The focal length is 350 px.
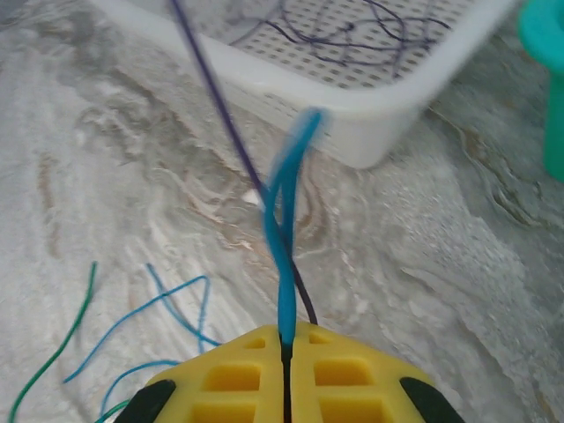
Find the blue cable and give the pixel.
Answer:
(284,221)

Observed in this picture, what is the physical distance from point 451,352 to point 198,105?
0.270 m

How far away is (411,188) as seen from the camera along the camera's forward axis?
0.743 ft

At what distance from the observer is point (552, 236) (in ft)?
0.634

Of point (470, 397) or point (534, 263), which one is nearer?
point (470, 397)

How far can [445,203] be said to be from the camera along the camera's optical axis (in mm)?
216

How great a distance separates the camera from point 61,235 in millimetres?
272

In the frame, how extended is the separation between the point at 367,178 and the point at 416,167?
0.110ft

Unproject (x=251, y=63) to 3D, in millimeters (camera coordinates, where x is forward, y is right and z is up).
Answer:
(157, -14, 68)

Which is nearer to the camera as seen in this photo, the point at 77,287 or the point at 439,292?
the point at 439,292

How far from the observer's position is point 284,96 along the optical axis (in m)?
0.148

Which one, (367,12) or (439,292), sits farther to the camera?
(367,12)

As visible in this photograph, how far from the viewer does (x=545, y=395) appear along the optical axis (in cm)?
16.1

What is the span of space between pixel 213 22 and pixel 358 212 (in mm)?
222

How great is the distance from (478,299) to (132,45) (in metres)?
0.411

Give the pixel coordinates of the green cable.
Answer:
(57,352)

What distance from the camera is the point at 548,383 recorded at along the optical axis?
163 mm

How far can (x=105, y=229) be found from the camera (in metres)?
0.266

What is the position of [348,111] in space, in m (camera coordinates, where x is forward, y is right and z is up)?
(0.133, 0.025, 0.039)
